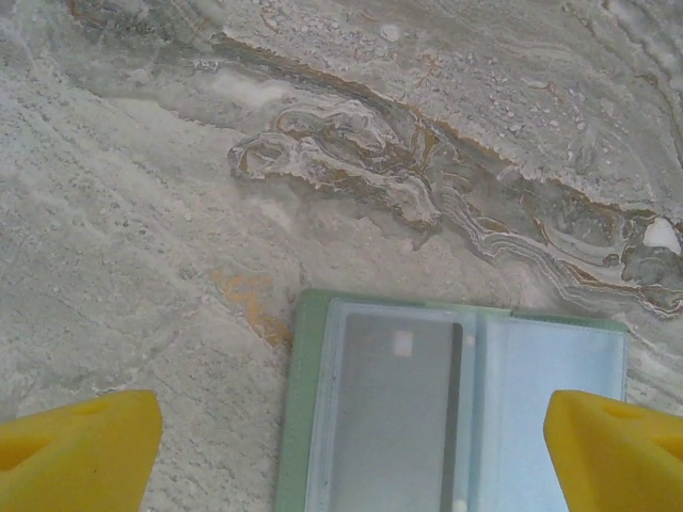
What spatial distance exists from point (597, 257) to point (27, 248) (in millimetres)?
271

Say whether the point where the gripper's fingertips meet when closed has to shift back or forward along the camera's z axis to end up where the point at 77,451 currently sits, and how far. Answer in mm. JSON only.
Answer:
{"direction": "back", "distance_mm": 26}

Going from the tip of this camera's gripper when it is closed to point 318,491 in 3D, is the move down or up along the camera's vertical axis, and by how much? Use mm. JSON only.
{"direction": "down", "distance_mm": 67}

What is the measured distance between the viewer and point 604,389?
7.73 inches

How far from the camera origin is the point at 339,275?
19.6 centimetres

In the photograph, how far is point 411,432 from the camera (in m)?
0.189

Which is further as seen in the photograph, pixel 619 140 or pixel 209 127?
pixel 619 140

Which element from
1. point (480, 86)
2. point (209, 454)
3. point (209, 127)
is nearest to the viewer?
point (209, 454)

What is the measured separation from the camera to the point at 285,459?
181 mm

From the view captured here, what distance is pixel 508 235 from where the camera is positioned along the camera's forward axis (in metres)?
0.209

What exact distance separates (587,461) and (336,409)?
0.404 ft

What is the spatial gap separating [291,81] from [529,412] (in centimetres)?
19.7

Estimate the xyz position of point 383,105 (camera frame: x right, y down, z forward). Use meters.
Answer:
(0.019, -0.077, 0.213)

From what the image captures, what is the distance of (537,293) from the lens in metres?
0.207

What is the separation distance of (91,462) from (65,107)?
0.184m

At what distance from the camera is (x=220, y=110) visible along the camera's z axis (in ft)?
0.664

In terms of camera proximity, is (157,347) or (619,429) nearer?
(619,429)

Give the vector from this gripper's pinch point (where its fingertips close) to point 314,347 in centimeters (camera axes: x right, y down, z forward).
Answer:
(-1.6, 0.6, 9.7)

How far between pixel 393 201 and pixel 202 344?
11.1 cm

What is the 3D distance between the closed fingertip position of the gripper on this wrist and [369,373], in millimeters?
100

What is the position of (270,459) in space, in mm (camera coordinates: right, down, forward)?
(-33, 88, 180)

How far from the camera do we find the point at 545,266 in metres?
0.209

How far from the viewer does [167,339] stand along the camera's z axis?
183mm

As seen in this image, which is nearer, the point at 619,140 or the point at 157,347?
the point at 157,347

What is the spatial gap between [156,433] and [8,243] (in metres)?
0.146

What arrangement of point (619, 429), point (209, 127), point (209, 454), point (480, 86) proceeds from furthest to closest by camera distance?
1. point (480, 86)
2. point (209, 127)
3. point (209, 454)
4. point (619, 429)

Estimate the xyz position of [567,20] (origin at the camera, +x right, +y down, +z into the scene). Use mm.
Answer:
(125, -134, 235)
